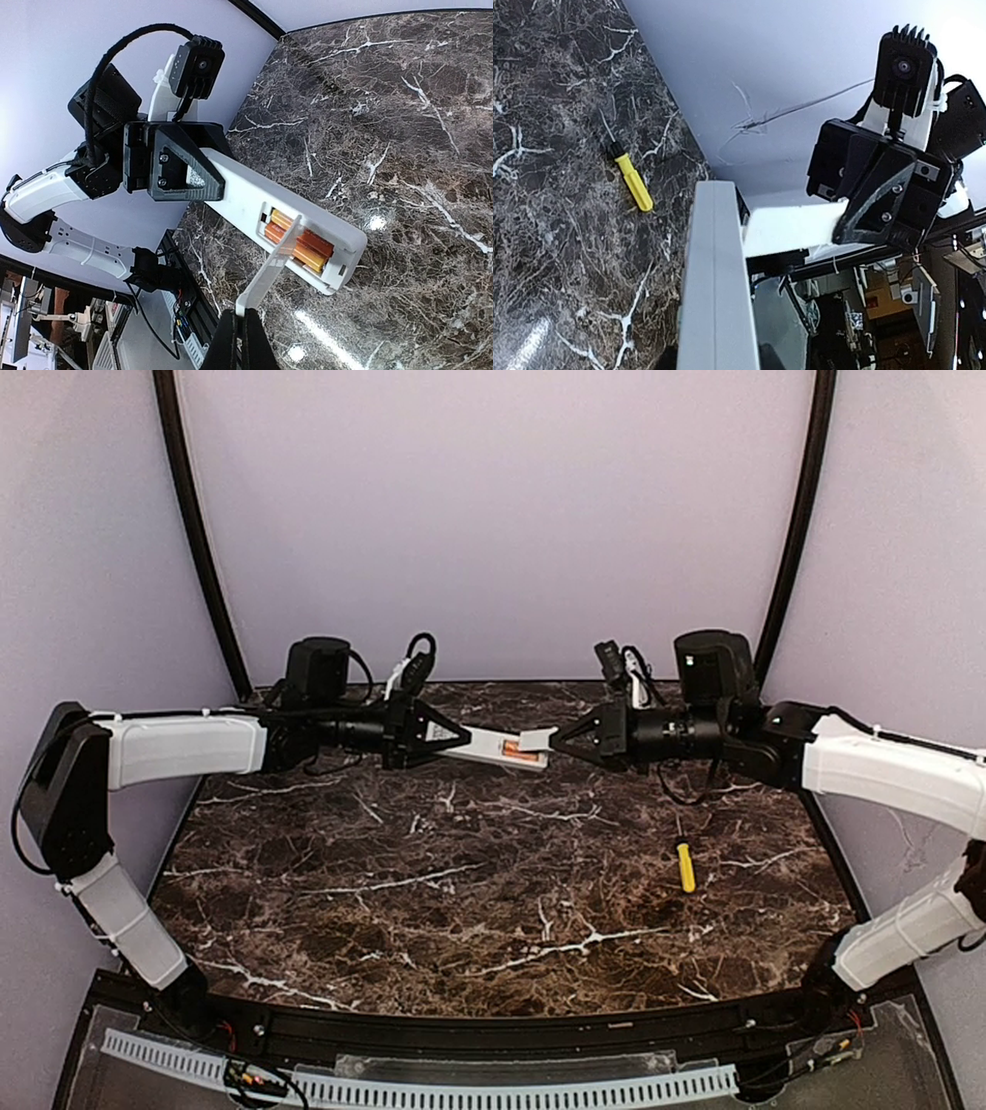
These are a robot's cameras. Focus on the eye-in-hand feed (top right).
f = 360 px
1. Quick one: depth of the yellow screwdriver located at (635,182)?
I'd estimate 44.4 centimetres.
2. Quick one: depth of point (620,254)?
I'd estimate 39.7 centimetres.
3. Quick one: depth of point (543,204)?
I'd estimate 30.9 centimetres.
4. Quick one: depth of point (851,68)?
I'd estimate 65.5 centimetres.
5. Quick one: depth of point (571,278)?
I'd estimate 31.6 centimetres.
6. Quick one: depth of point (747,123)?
I'd estimate 74.6 centimetres.
